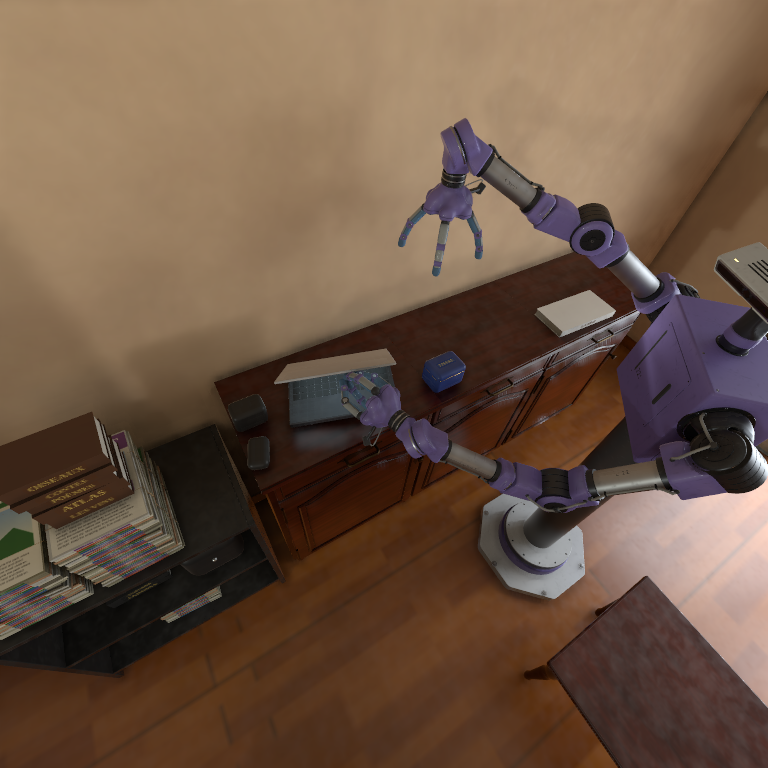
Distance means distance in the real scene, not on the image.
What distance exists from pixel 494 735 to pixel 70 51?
230.4 centimetres

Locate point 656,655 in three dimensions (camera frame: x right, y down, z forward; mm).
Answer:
(944, 941, 1384)

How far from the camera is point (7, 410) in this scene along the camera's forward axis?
1.028 m

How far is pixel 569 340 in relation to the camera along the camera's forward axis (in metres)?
1.548

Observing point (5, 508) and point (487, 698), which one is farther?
point (487, 698)

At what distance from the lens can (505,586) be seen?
6.132ft

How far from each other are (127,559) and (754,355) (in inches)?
63.81

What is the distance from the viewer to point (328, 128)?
95.4cm

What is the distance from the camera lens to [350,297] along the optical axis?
138.8 centimetres

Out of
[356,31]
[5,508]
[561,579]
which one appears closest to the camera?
[356,31]

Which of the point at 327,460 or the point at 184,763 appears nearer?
the point at 327,460

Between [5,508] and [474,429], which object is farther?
[474,429]

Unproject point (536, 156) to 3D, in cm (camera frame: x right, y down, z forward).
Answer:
(52.7, -78.6, 138.0)

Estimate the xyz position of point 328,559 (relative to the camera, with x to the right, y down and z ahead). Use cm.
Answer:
(-26.5, 83.8, 190.7)

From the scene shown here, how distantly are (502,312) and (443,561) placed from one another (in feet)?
3.960

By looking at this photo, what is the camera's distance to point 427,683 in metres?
1.633

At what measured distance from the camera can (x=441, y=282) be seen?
1595 mm

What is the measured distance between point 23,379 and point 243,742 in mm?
1482

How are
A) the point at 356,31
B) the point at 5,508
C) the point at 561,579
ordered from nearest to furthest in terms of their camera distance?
the point at 356,31
the point at 5,508
the point at 561,579

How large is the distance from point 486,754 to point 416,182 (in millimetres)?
2048

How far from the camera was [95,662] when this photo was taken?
1.431 meters

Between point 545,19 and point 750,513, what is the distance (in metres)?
2.572

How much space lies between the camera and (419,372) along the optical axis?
139.7 centimetres
